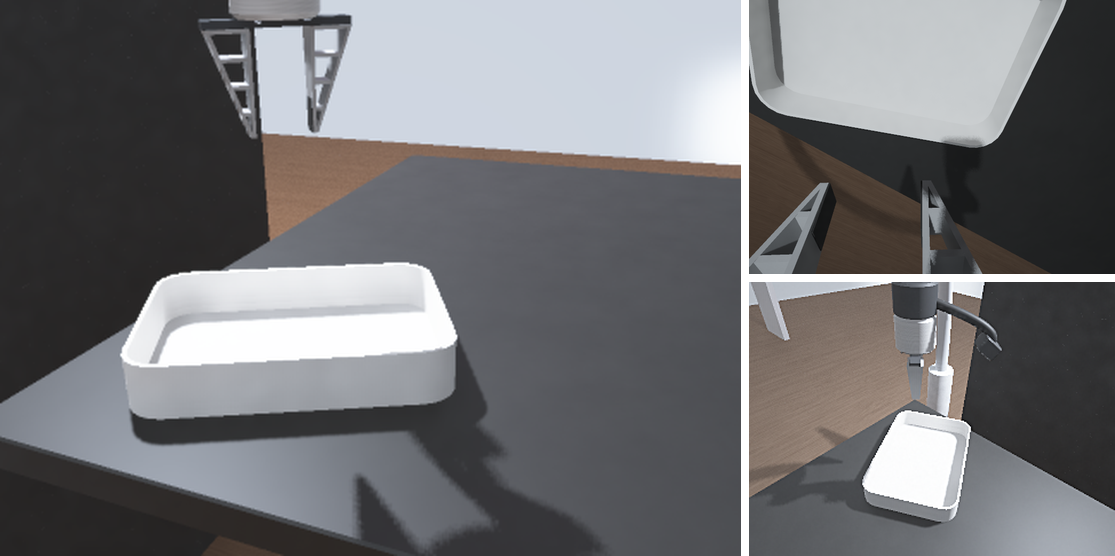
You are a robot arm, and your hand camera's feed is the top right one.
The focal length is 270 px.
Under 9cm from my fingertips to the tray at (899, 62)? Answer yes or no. No
